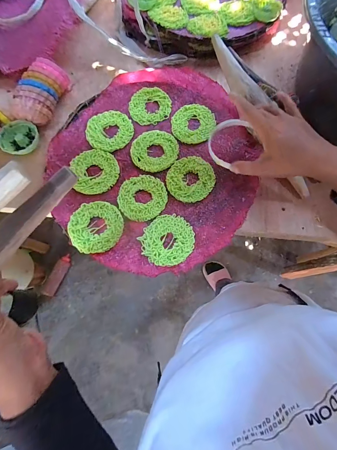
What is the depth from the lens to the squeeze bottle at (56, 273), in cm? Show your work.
Opposite edges: (68, 254), (45, 296)
True span across the view ≈ 23.4 cm
Span in the image = sqrt((68 - 45)^2 + (296 - 254)^2) = 48 px
Focal length ≈ 260 px
Distance = focal length * true span / span in the image = 260 * 23.4 / 48 = 126.8 cm
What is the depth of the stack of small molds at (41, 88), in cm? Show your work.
Opposite edges: (52, 61), (16, 119)
True span across the view ≈ 11.9 cm
Span in the image = sqrt((52 - 16)^2 + (119 - 61)^2) = 68 px
Distance = focal length * true span / span in the image = 260 * 11.9 / 68 = 45.5 cm
